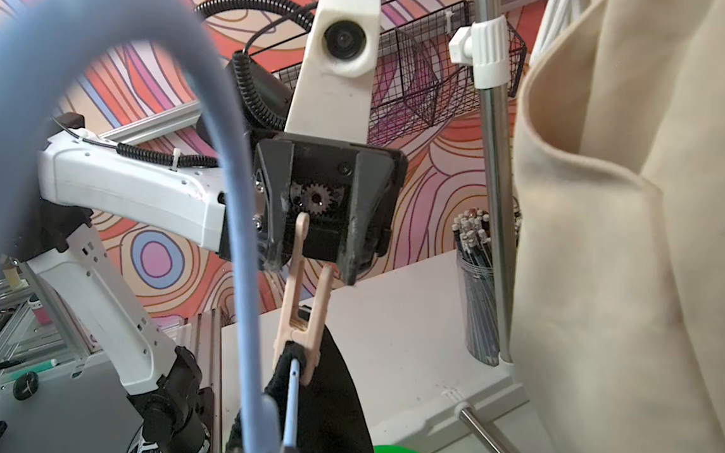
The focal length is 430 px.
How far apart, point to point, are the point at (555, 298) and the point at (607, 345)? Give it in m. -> 0.024
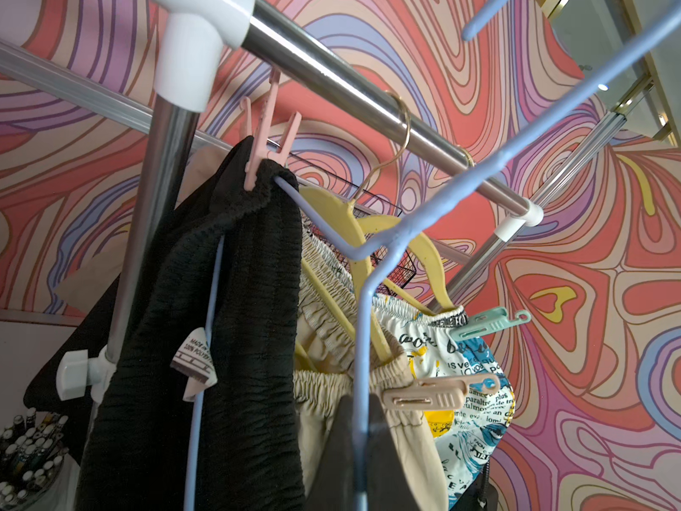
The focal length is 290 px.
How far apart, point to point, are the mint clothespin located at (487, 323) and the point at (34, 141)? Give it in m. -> 0.666
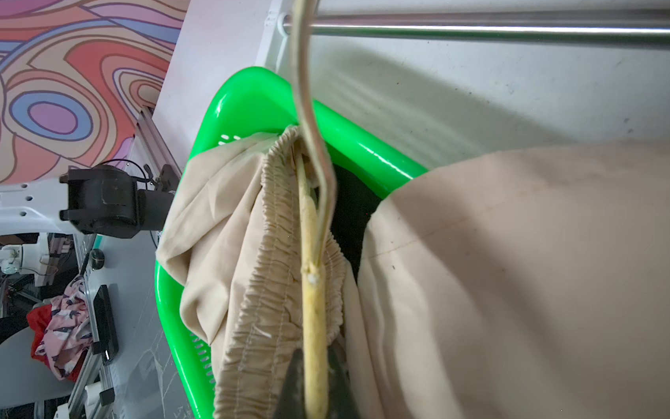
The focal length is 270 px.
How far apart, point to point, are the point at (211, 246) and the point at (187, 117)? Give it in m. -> 0.368
